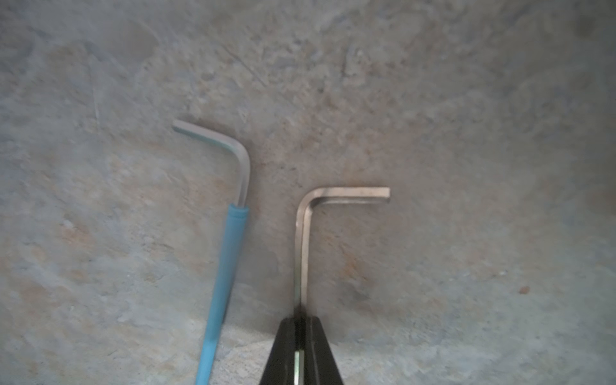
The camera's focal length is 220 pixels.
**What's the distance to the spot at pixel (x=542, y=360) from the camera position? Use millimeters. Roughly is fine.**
92 millimeters.

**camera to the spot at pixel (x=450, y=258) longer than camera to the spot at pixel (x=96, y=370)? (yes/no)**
No.

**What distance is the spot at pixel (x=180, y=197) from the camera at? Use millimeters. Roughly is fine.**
81 millimeters.

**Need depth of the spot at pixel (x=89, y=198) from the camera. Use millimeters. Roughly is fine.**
84 millimeters.

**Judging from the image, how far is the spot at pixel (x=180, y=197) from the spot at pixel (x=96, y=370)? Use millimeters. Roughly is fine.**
111 millimeters.

